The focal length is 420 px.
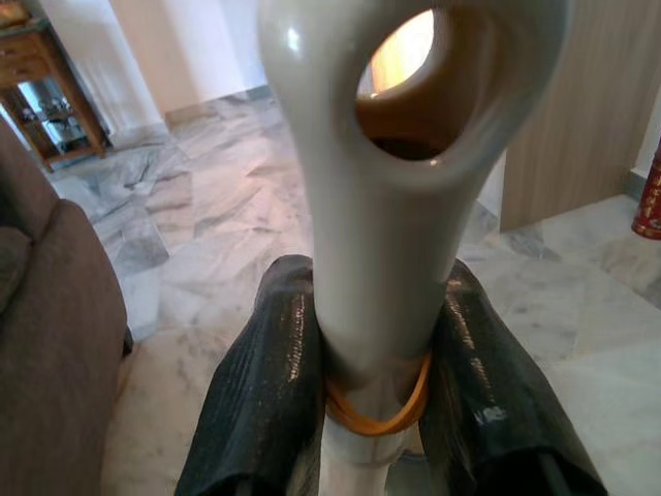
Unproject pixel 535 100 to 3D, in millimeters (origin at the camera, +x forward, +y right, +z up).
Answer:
(64, 30, 22)

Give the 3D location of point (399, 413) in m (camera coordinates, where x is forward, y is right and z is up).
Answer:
(0.074, 0.011, -0.029)

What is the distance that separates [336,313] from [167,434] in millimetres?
1056

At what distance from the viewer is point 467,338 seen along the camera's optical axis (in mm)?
64

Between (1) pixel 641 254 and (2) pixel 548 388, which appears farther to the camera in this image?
(1) pixel 641 254

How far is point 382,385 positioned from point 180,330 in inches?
49.48

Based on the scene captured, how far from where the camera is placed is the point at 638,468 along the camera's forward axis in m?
0.783

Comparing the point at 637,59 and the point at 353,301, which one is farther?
the point at 637,59

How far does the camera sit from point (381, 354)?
6.6 cm

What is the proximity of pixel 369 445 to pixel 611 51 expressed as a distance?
1240 mm

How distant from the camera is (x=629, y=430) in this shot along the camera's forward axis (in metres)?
0.819

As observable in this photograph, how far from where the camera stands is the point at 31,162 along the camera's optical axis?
0.913 metres

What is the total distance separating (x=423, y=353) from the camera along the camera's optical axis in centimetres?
7.1

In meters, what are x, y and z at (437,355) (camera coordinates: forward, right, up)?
(0.068, 0.016, -0.018)

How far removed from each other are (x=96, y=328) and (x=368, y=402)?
100.3 cm

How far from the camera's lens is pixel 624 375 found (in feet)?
2.892

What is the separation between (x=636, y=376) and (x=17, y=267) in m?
1.260

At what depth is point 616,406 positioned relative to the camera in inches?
33.34

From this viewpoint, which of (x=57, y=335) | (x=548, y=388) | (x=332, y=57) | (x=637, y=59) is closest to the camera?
(x=332, y=57)

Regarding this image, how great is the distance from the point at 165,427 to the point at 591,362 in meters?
0.968

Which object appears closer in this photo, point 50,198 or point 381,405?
point 381,405

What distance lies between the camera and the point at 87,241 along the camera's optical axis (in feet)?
3.188

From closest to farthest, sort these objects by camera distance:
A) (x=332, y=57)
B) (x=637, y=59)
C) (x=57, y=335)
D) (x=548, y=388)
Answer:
(x=332, y=57)
(x=548, y=388)
(x=57, y=335)
(x=637, y=59)
